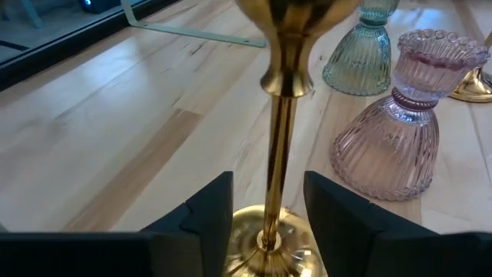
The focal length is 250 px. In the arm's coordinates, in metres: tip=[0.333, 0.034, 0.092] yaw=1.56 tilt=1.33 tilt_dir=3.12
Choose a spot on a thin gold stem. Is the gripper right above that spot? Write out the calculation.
Thin gold stem: pixel (280, 145)
Spot straight below the gripper: (264, 243)
Gap right in the image ≈ -0.002 m
Gap up in the image ≈ -0.021 m (measured parallel to the ground, though from here the point appears above the landing spot)
Image right, in the arm's axes = (cos(yaw), sin(yaw)) = (cos(1.56), sin(1.56)) = (0.011, 1.000)
Image up, in the arm's axes = (-sin(yaw), cos(yaw)) = (-1.000, 0.011)
Move = gap right · image right + gap up · image up = -0.002 · (0.011, 1.000) + (-0.021) · (-1.000, 0.011) = (0.021, -0.002) m
Goal = tip + move = (0.333, 0.034) + (0.021, -0.002) = (0.354, 0.032) m
Length of the move = √(0.021² + (-0.002)²) = 0.021 m
Lined up (within 0.02 m)? 0.021 ≥ 0.02, so no
